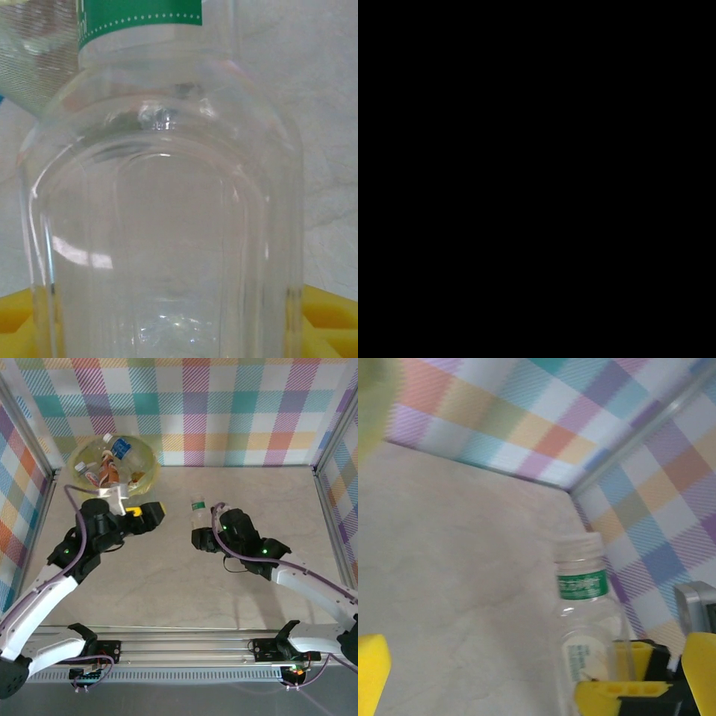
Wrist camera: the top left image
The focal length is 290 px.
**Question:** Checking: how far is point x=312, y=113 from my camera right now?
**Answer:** 33.3 centimeters.

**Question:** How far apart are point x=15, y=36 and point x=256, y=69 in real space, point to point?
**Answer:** 28.2 centimeters.

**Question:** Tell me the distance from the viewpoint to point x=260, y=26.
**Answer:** 41.2 centimeters.

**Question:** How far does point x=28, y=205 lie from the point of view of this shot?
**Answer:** 43.9 centimeters.

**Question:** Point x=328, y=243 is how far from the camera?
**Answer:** 27.6 centimeters.

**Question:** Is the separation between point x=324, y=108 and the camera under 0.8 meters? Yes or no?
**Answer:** Yes.

